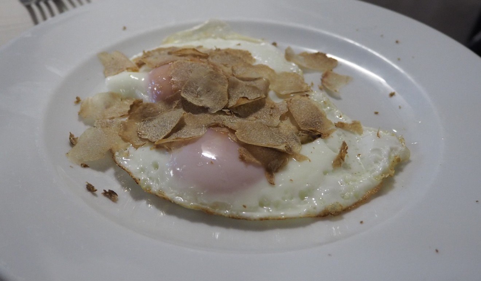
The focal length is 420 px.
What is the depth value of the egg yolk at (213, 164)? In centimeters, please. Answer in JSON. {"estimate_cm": 16.9}
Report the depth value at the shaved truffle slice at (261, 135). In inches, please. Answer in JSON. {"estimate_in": 6.9}
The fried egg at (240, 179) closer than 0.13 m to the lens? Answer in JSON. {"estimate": false}
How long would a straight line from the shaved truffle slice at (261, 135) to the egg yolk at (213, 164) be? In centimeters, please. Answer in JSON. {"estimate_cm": 2.5}
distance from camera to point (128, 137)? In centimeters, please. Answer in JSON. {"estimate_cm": 18.4}
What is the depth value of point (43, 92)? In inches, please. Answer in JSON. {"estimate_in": 8.2}
